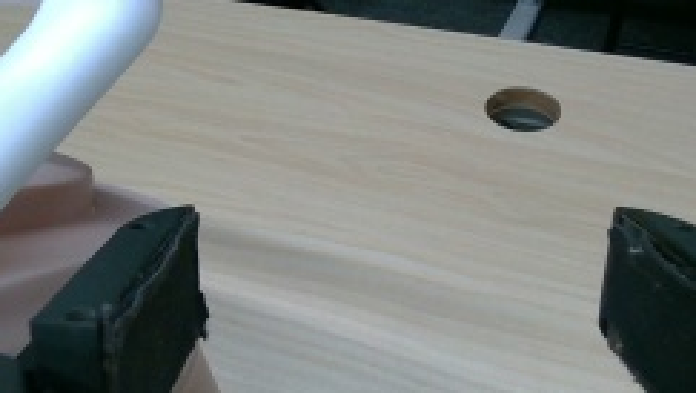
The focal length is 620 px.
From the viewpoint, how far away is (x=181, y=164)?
406 millimetres

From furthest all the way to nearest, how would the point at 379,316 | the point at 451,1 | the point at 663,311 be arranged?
the point at 451,1, the point at 379,316, the point at 663,311

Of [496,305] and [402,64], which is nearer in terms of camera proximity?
[496,305]

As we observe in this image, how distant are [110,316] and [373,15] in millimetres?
1791

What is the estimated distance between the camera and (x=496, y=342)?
0.296 meters

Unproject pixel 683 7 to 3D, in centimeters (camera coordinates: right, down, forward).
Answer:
(90.6, -51.1, 168.5)

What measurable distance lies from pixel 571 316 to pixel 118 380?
0.274 meters

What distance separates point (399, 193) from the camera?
372mm

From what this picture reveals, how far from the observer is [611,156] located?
38.1cm

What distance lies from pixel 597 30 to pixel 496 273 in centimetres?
150.5

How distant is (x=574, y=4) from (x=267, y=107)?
1.529 metres

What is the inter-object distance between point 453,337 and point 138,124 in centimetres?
27.2

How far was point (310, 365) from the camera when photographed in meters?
0.294

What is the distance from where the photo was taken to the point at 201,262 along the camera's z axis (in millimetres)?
345

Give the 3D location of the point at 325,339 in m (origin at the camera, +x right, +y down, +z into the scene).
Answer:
(-0.011, 0.070, 0.304)

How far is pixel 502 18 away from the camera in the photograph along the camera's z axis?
1702 mm

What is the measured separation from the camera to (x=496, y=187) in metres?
0.370

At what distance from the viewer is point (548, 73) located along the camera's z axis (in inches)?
17.60

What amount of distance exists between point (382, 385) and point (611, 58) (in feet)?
1.010

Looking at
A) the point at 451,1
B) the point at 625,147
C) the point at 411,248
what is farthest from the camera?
the point at 451,1

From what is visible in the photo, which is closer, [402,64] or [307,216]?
[307,216]

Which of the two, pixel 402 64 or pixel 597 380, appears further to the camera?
pixel 402 64

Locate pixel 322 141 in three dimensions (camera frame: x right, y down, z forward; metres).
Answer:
(-0.017, -0.036, 0.413)
